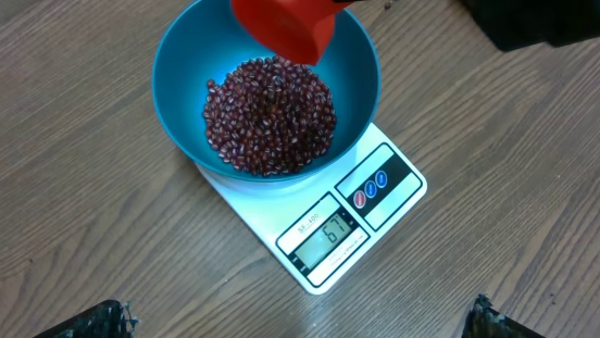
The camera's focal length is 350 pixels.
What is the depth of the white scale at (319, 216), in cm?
32.8
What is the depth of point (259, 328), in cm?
30.4
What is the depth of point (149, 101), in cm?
35.9
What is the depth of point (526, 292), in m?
0.323
